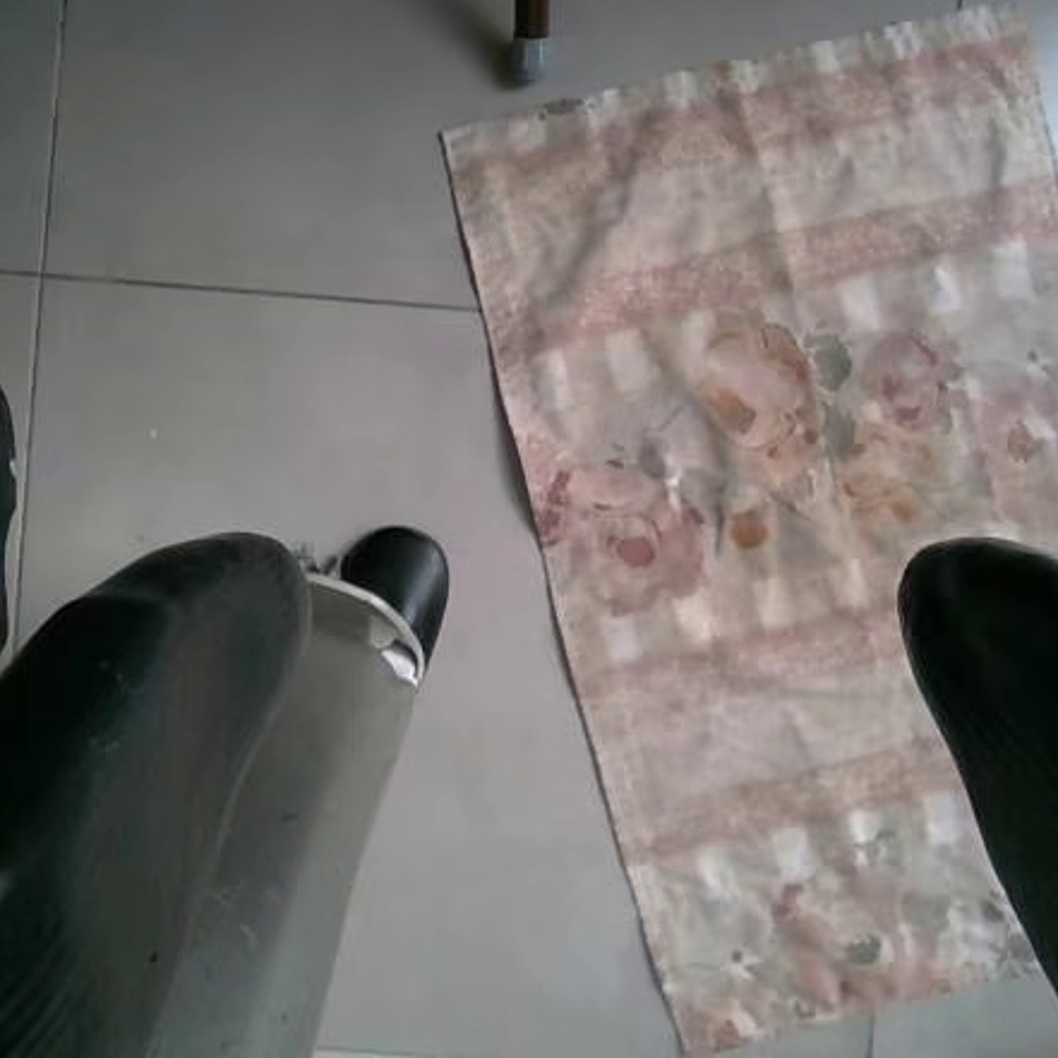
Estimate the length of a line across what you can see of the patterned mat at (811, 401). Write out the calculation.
Actual size ≈ 62.6 cm
Edges: (727, 65), (959, 983)
Size in the image = sqrt((959 - 727)^2 + (983 - 65)^2) = 947 px
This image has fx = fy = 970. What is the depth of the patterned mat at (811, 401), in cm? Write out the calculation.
Distance = focal length * actual size / size in the image = 970 * 62.6 / 947 = 64.1 cm
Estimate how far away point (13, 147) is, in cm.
62.4
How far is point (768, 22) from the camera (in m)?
0.633
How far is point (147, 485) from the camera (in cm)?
62.7
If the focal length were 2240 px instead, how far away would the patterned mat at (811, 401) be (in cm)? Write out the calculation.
Distance = focal length * actual size / size in the image = 2240 * 62.6 / 947 = 148.1 cm
